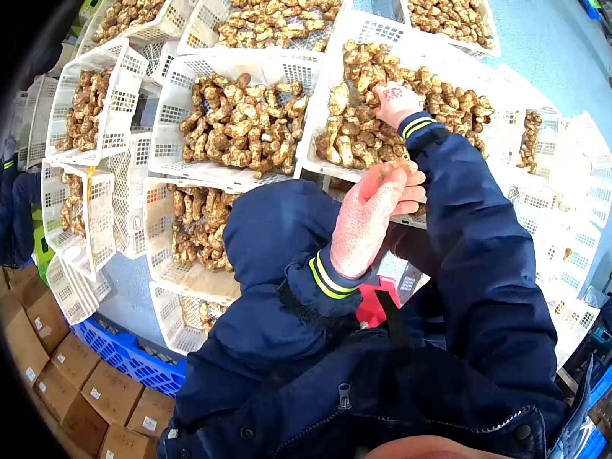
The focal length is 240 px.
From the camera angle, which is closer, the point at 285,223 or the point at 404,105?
the point at 285,223

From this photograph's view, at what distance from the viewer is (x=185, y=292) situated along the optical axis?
68.0 cm

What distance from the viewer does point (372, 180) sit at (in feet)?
0.790

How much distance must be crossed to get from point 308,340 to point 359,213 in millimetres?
148

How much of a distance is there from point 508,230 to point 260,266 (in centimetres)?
30.8

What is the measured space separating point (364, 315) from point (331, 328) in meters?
0.369

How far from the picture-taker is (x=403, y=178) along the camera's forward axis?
0.713 ft

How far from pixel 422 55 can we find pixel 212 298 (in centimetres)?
86.9

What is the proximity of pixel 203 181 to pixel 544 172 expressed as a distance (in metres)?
1.251

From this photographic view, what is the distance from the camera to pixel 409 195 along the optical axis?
26.4 cm

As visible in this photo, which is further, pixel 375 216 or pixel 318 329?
pixel 318 329

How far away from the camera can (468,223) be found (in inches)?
9.26

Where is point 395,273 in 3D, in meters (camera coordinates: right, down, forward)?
(0.326, 0.164, 0.811)

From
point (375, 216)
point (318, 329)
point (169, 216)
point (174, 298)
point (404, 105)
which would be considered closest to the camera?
point (375, 216)

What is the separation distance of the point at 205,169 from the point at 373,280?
0.666 metres

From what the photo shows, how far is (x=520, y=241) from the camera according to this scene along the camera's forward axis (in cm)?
18.7

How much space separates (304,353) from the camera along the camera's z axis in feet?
0.794

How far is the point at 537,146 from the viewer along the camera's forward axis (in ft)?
2.006

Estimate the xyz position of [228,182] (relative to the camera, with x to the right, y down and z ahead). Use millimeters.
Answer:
(-206, -119, 586)

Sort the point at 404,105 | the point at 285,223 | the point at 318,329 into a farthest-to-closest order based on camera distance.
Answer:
the point at 404,105, the point at 285,223, the point at 318,329

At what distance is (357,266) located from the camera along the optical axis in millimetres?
234

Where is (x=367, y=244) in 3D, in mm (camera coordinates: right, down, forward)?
(59, 14, 221)
